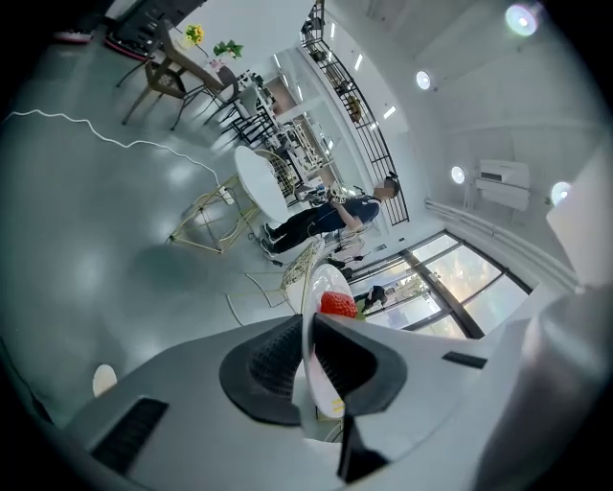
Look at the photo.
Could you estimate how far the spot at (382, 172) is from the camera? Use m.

4.50 m.

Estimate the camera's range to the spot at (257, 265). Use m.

1.48 m.

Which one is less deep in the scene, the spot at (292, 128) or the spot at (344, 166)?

The spot at (292, 128).

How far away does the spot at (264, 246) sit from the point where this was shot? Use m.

1.70 m.

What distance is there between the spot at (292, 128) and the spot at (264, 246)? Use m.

4.73 m.

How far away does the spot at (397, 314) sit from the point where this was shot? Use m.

2.91 m.

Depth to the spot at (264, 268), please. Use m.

1.59 m.

